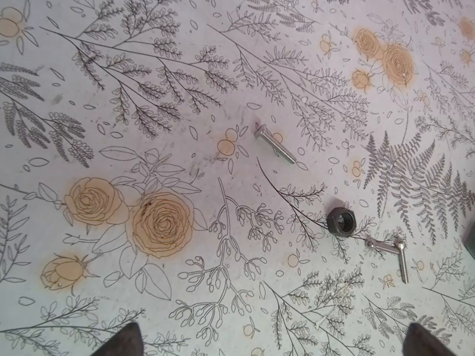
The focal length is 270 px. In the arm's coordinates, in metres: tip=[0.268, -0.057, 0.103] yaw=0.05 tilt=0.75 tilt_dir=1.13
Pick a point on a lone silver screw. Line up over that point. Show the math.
Lone silver screw: pixel (278, 147)
Spot straight below the gripper: (220, 285)
Gap right in the image ≈ 0.040 m
Gap up in the image ≈ 0.093 m
Image right, in the arm's axes = (cos(yaw), sin(yaw)) = (cos(0.05), sin(0.05)) = (0.999, 0.050)
Image up, in the arm's axes = (-sin(yaw), cos(yaw)) = (-0.050, 0.999)
Move = gap right × image right + gap up × image up = 0.040 × (0.999, 0.050) + 0.093 × (-0.050, 0.999) = (0.035, 0.095) m
Goal = tip + move = (0.268, -0.057) + (0.035, 0.095) = (0.303, 0.038) m
Distance to move = √(0.035² + 0.095²) = 0.101 m
Already lined up (within 0.02 m)? 0.101 ≥ 0.02, so no
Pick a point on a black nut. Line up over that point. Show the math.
Black nut: pixel (342, 221)
Spot straight below the gripper: (220, 285)
Gap right in the image ≈ 0.098 m
Gap up in the image ≈ 0.041 m
Image right, in the arm's axes = (cos(yaw), sin(yaw)) = (cos(0.05), sin(0.05)) = (0.999, 0.050)
Image up, in the arm's axes = (-sin(yaw), cos(yaw)) = (-0.050, 0.999)
Move = gap right × image right + gap up × image up = 0.098 × (0.999, 0.050) + 0.041 × (-0.050, 0.999) = (0.096, 0.046) m
Goal = tip + move = (0.268, -0.057) + (0.096, 0.046) = (0.364, -0.011) m
Distance to move = √(0.096² + 0.046²) = 0.106 m
Already lined up (within 0.02 m)? 0.106 ≥ 0.02, so no
